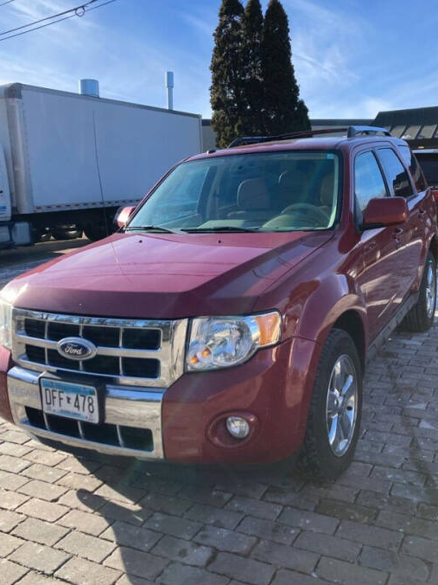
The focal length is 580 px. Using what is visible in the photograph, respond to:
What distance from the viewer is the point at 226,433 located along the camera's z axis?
8.29 feet

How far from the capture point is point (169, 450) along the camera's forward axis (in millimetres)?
2526

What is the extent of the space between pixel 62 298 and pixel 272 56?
1972 centimetres

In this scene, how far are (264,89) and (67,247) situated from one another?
9.13 meters

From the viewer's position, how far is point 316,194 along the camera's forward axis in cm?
371

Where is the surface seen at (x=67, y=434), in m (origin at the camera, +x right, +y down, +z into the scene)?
(-0.72, 0.68, 2.79)

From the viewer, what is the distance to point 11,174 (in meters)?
13.1

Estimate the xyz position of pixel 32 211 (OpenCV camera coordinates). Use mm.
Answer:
(-4275, -1852, 13333)

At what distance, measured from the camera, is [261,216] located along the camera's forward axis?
372cm

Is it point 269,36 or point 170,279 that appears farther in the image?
point 269,36

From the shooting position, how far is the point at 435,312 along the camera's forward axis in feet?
21.9

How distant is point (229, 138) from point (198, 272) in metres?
18.9

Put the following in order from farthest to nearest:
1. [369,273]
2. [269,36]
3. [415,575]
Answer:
[269,36] → [369,273] → [415,575]

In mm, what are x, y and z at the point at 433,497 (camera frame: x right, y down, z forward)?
(1078, 1027, 2946)

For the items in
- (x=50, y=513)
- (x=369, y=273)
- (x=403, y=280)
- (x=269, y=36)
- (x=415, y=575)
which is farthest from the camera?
(x=269, y=36)

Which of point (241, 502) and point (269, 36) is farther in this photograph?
point (269, 36)

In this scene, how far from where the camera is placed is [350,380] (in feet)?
10.6

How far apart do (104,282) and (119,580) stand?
1.30 metres

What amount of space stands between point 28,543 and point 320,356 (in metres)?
1.63

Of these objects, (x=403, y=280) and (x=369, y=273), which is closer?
(x=369, y=273)

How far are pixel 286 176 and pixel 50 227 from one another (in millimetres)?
12013

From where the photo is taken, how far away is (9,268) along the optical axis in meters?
12.5

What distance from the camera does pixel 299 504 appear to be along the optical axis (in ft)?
9.65
